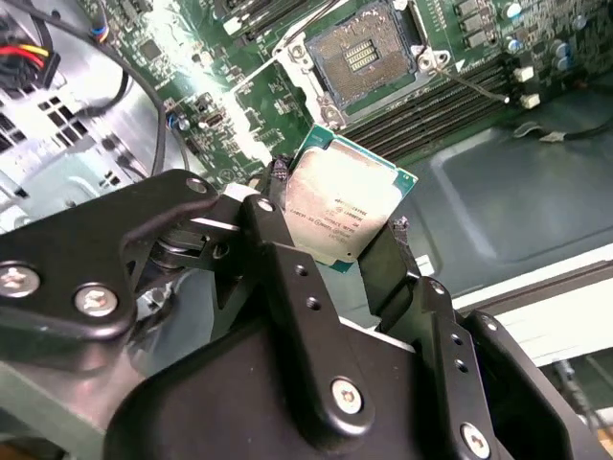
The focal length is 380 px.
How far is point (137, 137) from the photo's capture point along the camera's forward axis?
303mm

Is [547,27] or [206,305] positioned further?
[206,305]

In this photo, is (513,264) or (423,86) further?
(423,86)

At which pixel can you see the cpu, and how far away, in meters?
(345,205), 0.147 meters

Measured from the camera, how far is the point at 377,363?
8.4 centimetres

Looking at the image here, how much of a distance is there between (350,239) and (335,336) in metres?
0.083

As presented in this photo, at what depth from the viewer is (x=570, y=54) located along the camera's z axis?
0.813ft

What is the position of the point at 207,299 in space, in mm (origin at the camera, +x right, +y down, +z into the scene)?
(-79, 59, 308)

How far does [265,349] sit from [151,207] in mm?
44

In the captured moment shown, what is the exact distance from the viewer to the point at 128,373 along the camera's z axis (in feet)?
0.210

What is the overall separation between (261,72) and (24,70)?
0.142 metres

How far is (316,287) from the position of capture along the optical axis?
87mm

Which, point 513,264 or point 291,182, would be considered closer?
point 291,182

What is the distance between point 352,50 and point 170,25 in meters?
0.119

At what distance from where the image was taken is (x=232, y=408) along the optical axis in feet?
0.196

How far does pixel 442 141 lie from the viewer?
0.284 meters

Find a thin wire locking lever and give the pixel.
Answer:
(471, 85)

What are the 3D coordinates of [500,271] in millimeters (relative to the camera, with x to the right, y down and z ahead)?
(95, 22, 182)

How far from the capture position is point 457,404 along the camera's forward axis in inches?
2.94
